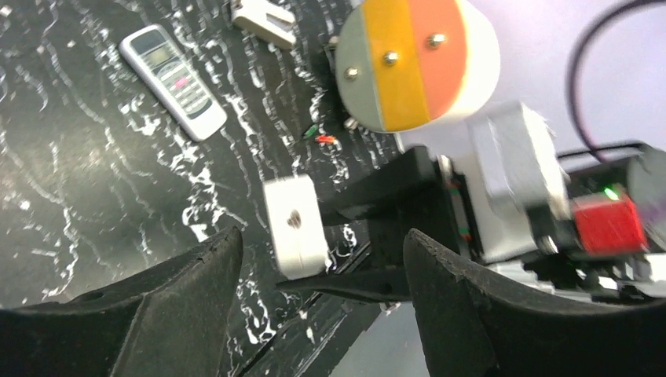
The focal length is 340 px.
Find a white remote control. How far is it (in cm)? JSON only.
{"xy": [151, 53], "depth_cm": 37.6}
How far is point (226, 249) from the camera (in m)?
0.131
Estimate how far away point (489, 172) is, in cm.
13.7
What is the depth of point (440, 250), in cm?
11.7
